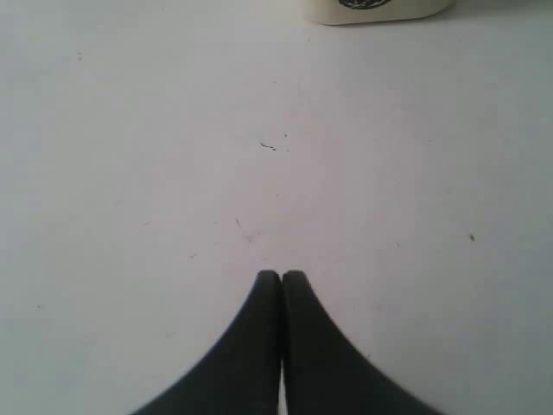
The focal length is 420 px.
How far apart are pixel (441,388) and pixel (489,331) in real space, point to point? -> Best guess: 3.7cm.
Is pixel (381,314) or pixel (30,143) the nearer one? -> Going with pixel (381,314).
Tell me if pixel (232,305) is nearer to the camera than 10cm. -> No
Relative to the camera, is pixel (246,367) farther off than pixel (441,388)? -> No
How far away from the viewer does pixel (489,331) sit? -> It's about 20.4cm away.
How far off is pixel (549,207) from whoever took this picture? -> Estimated at 24.5cm.
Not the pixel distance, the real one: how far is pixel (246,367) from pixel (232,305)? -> Looks like 16.4cm.
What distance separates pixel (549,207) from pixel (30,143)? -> About 37.6cm, straight-line.
